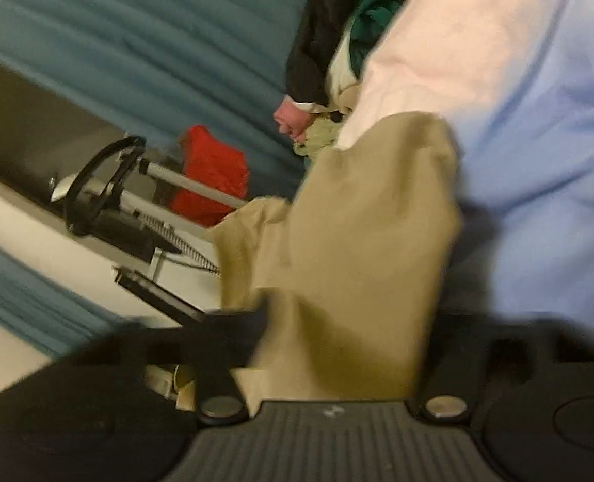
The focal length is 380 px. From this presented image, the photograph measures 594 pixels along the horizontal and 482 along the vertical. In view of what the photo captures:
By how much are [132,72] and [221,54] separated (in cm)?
33.0

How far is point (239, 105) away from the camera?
1.254 metres

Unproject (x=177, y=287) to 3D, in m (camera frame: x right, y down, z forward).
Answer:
(-0.564, 0.222, 1.737)

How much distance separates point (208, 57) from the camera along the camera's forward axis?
1.164 metres

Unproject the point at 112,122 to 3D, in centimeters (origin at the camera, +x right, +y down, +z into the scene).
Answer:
(-66.6, -40.5, 120.7)

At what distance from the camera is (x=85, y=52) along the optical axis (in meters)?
1.126

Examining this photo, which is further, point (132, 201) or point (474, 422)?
point (132, 201)

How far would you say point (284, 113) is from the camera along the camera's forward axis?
1032mm

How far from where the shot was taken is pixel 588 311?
0.243 ft

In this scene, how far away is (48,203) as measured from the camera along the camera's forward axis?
1.643 metres

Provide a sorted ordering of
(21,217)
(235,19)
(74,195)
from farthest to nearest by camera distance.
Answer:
(21,217) → (235,19) → (74,195)

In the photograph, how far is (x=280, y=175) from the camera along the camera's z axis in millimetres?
1323

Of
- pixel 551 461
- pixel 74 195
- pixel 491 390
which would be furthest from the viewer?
pixel 74 195

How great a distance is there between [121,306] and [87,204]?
1.157 m

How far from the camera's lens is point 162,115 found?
124.9cm

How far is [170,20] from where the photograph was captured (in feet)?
3.645

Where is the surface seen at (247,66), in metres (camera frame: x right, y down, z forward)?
(-0.179, -0.588, 1.200)

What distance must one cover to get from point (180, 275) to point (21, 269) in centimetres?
91.6

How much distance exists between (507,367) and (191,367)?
6.5cm

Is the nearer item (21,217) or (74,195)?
(74,195)

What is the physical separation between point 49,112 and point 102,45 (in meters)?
0.566

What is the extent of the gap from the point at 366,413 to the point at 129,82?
1.418 metres

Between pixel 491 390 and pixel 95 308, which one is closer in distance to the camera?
pixel 491 390
